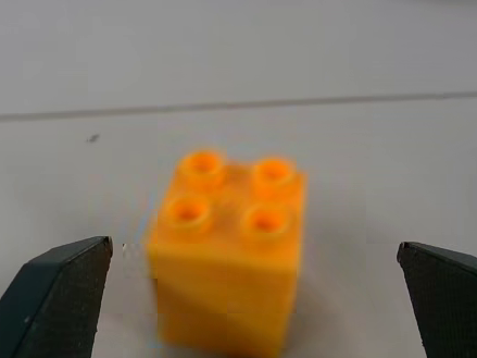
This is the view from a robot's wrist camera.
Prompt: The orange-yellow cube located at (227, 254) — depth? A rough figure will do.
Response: about 9 cm

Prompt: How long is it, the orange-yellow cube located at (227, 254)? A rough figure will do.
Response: about 5 cm

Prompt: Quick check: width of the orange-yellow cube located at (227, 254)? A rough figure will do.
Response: about 3 cm

